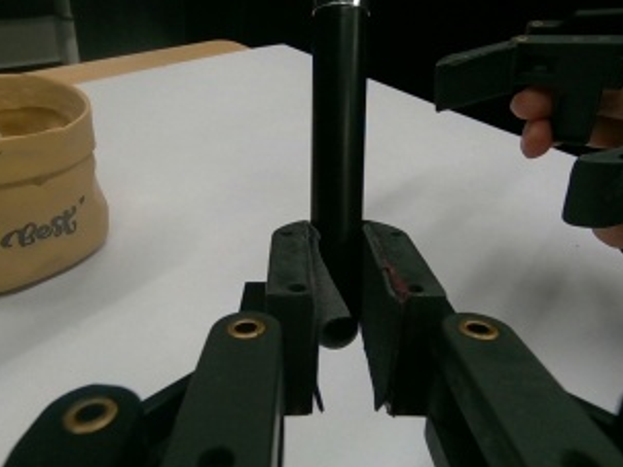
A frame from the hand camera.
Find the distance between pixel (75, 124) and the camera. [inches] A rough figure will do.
It's about 7 inches away.
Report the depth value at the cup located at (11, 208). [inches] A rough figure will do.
About 7 inches.
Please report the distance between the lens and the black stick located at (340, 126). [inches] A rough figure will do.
The depth is 3 inches.
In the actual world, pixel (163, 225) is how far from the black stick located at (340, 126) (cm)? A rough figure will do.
Approximately 20 centimeters.
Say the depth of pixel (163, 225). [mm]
I'd estimate 262 millimeters.
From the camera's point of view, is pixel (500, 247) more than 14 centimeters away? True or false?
true
